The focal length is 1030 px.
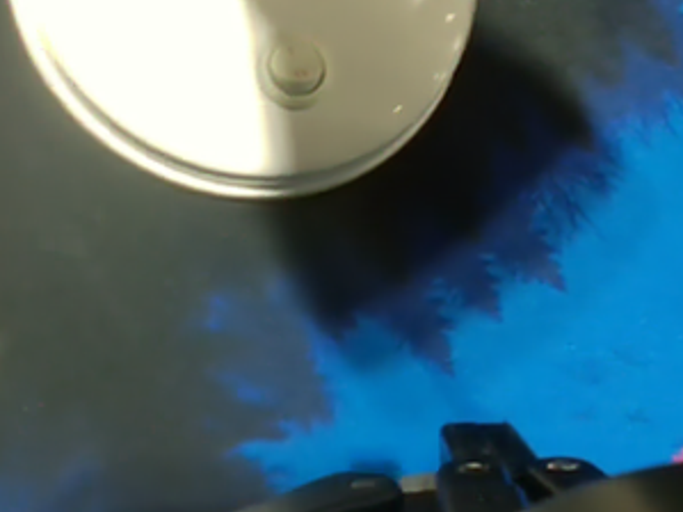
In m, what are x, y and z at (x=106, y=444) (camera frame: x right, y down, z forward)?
(-0.067, 0.053, 0.294)

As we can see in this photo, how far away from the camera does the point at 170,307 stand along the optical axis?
0.30m

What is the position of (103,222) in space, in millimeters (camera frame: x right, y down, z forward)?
(-70, -10, 303)

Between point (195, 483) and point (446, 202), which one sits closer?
point (195, 483)

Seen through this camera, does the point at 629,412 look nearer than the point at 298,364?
No

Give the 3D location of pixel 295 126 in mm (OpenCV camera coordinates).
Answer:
(-13, -37, 296)

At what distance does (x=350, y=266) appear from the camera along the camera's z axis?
1.056ft

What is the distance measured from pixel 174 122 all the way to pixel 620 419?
17.2 cm

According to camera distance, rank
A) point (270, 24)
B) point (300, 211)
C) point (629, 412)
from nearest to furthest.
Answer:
1. point (270, 24)
2. point (300, 211)
3. point (629, 412)

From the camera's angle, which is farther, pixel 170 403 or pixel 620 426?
pixel 620 426

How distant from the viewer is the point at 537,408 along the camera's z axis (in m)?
0.33

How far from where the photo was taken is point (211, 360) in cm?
30.6

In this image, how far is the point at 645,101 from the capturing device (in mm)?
360

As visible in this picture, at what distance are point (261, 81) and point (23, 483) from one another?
130 millimetres

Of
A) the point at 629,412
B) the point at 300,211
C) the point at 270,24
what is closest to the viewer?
the point at 270,24

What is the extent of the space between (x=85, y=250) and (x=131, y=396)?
0.04 m

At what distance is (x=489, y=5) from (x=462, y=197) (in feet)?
0.22

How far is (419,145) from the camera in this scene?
1.096ft

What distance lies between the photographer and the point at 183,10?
0.29 m

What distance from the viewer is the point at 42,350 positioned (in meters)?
0.29

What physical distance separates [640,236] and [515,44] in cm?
7.7

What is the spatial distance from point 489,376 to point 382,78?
0.10 m

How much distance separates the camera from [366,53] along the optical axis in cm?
30.4
